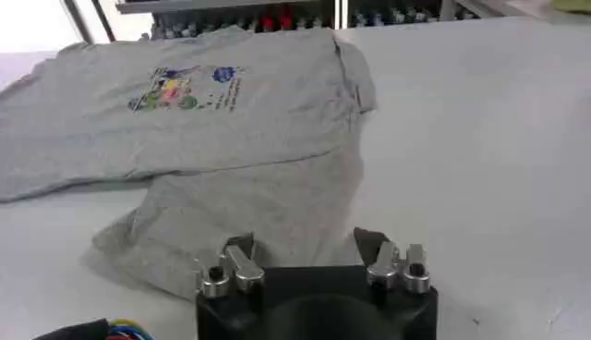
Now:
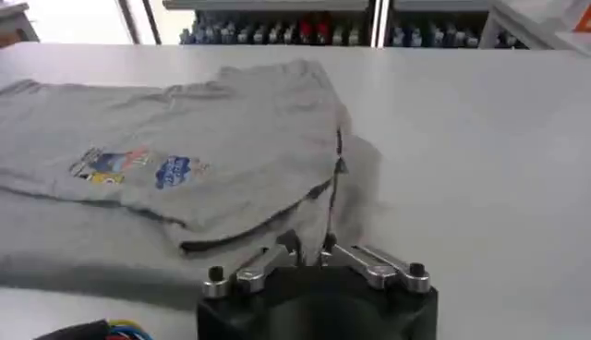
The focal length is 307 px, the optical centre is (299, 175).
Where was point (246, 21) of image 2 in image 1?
[206, 22]
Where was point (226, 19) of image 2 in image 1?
[186, 21]
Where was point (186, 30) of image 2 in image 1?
[145, 35]
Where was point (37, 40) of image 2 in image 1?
out of view
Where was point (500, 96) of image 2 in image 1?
[465, 62]
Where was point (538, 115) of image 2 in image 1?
[503, 77]
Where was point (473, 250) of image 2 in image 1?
[456, 207]
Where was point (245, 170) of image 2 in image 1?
[218, 157]
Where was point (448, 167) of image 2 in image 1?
[423, 132]
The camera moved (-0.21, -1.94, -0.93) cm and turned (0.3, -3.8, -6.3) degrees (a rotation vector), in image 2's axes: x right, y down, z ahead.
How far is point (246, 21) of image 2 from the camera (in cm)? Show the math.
Match in image 1: (206, 22)
Lens distortion: small
Corrected for the turn = (206, 22) rotated by (-0.3, 3.8, 6.3) degrees = (245, 18)
Shift in y = 18 - 21 = -3 px, too small to triangulate
Depth by eye ~ 151.0 cm
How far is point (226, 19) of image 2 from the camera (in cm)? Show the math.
Match in image 1: (186, 21)
Lens distortion: small
Corrected for the turn = (186, 21) rotated by (-0.3, 3.8, 6.3) degrees = (226, 16)
Shift in y = 16 - 19 = -3 px, too small to triangulate
Depth by eye ~ 151.2 cm
